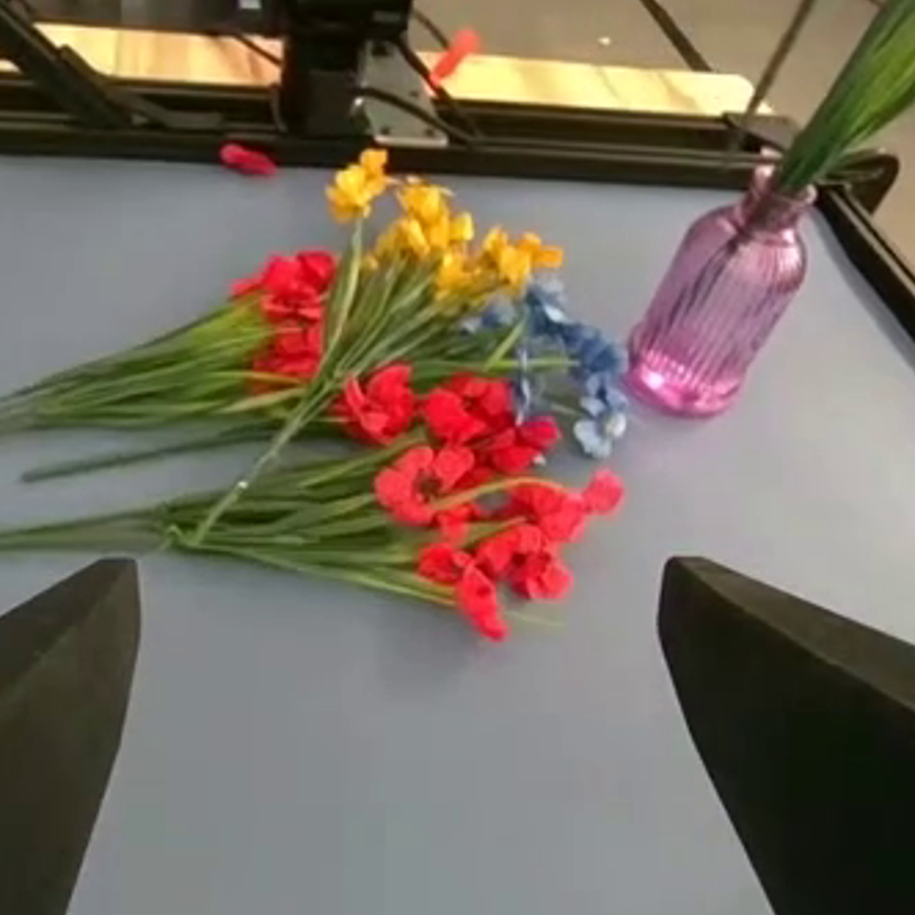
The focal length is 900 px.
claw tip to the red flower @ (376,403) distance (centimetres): 31
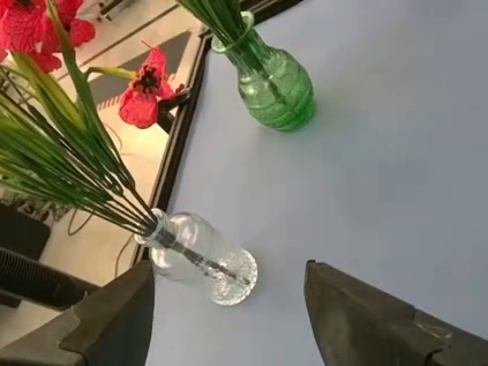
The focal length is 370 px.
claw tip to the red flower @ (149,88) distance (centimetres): 8
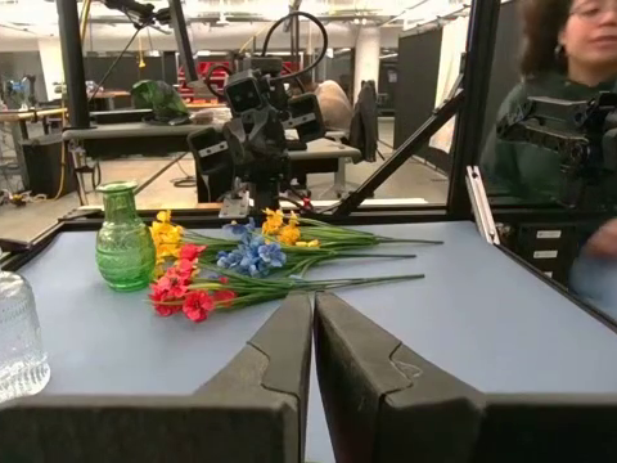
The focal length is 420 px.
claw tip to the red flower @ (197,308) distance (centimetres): 37
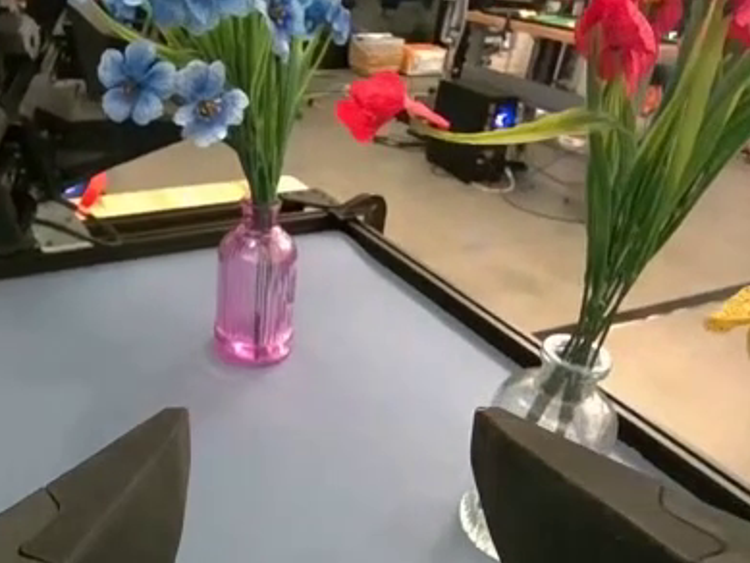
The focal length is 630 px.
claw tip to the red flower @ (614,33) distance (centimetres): 15
